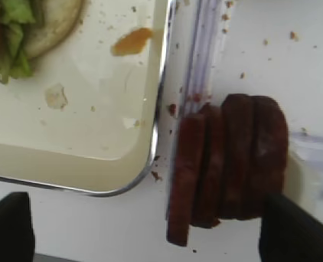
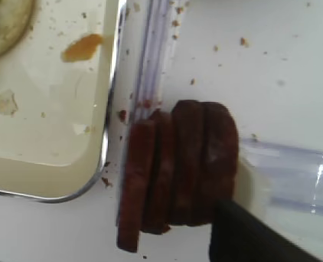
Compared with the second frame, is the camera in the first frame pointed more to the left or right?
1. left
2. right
1.

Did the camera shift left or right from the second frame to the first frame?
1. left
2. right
1.

